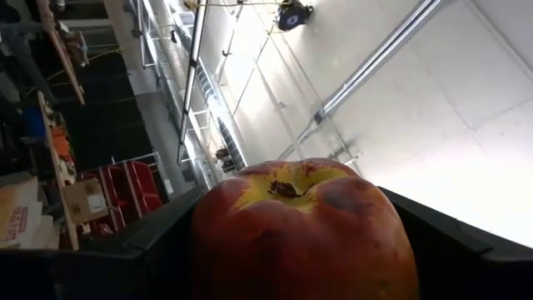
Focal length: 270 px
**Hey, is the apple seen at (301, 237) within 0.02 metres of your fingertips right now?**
No

